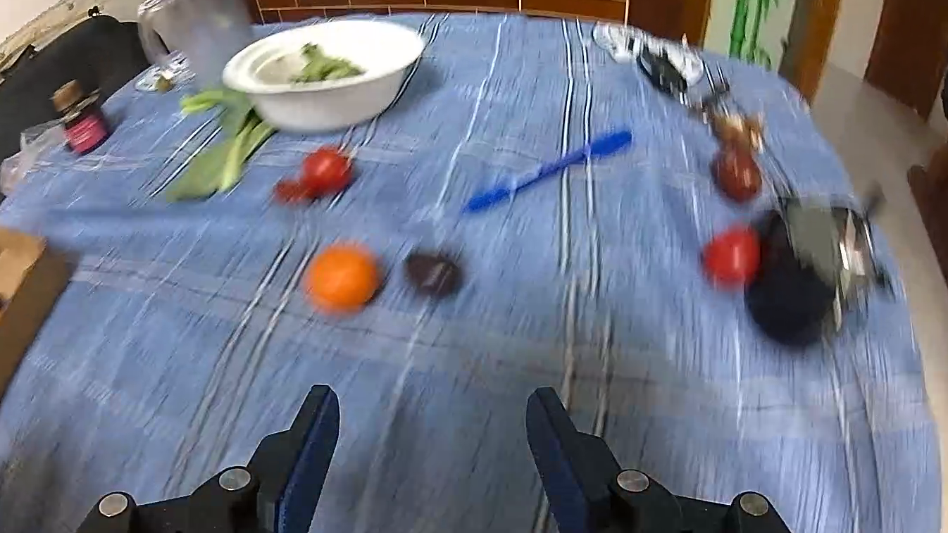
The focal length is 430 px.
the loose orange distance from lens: 19.0 cm.
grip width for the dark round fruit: 2.7 cm.
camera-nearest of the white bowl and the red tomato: The red tomato.
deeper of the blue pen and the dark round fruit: The blue pen.
